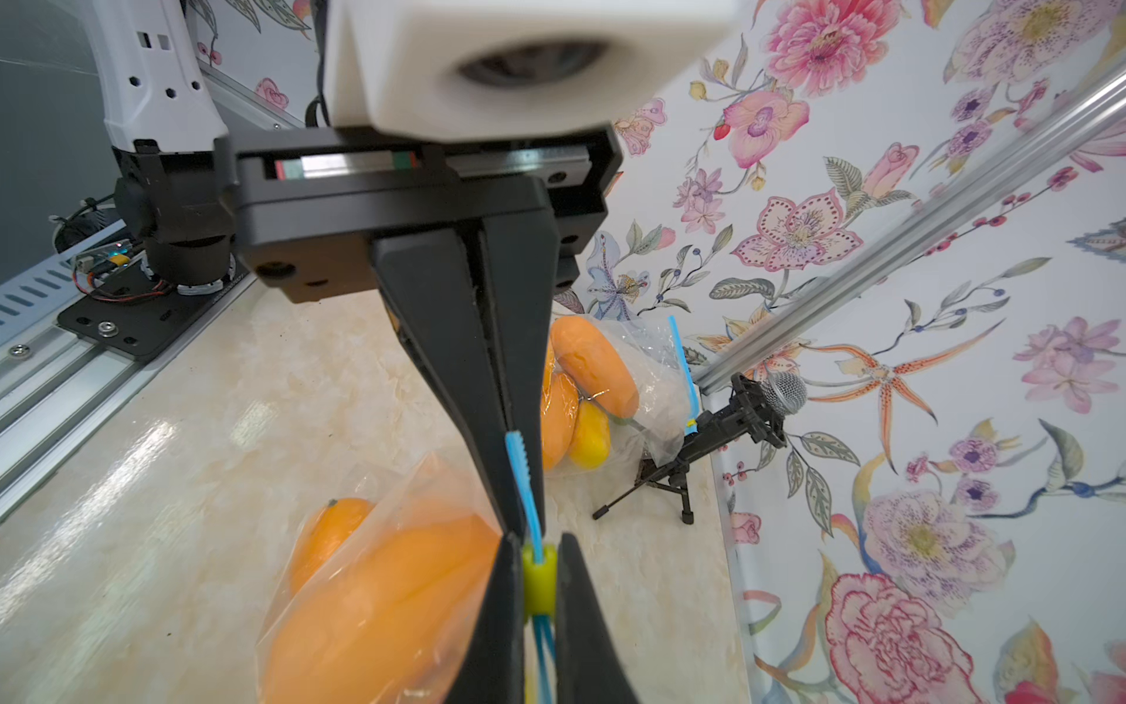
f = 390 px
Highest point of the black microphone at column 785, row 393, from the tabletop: 9.0 inches.
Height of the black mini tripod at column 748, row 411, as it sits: 7.7 inches.
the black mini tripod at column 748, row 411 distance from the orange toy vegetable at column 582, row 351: 8.0 inches.
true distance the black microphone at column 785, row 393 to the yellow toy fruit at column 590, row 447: 9.5 inches.
